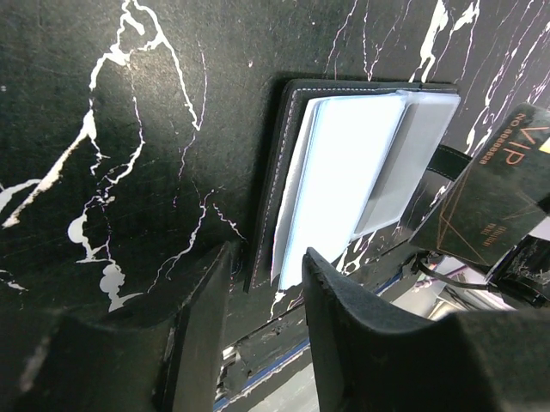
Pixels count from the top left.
### Not the pixel distance, the real one: how far is point (428, 104) from point (406, 162)? Reply in plain English.
It comes to 3.7 centimetres.

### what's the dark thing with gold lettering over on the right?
It's a black VIP card with gold print, apparently held by another gripper.

### What's the distance between point (424, 299) and the dark credit card at (494, 206)? Reply in plain English.
Roughly 54.2 centimetres in a straight line.

### Can you tell how far the dark credit card at (494, 206) is from the camera? Reply in plain English.
I'd estimate 16.6 centimetres.

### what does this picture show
A wrist-camera view of an open dark card holder on a black marbled surface, with gripper fingers at the bottom and a black card on the right.

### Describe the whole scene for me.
A dark wallet or card holder with pale stitching lies open on a black surface with white marble-like veins, showing pale, translucent-looking sleeves. Two dark gripper fingers come in from the bottom edge, close to the holder. On the right, a black card with gold lettering is in view next to some dark hardware and a cable.

